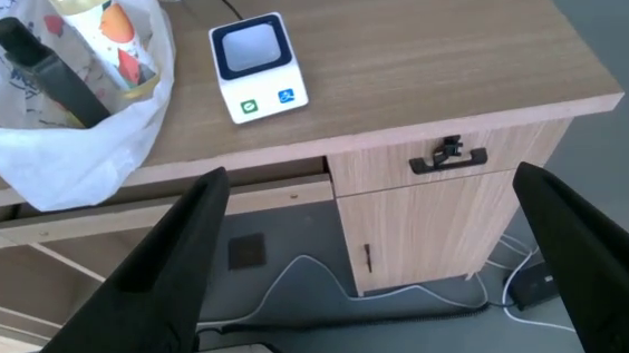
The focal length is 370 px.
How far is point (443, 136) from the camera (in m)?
0.450
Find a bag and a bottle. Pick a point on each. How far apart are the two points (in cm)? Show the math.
Bag: at (66, 165), depth ≈ 37.5 cm
Bottle: at (93, 13), depth ≈ 40.2 cm
Difference in the image plane ≈ 17.1 cm
Depth difference = 40.2 - 37.5 = 2.7 cm
Straight-line distance = √(difference in the image plane² + depth difference²) = √(17.1² + 2.7²) = 17.3 cm
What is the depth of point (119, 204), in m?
0.529
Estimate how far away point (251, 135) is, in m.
0.441
